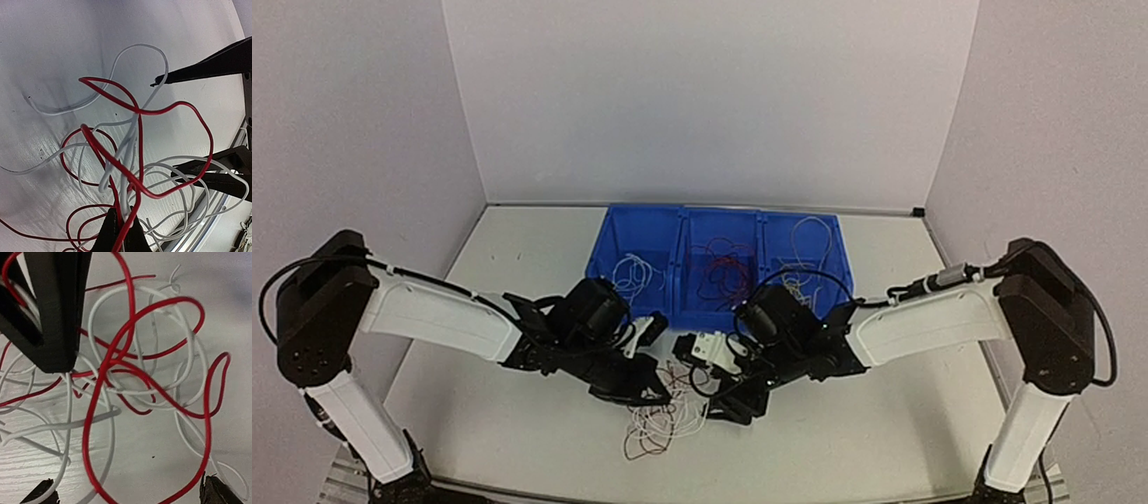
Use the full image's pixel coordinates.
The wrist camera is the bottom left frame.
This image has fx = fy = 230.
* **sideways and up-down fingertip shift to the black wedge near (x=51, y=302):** left: 2 cm, then up: 8 cm
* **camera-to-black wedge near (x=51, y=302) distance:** 6 cm
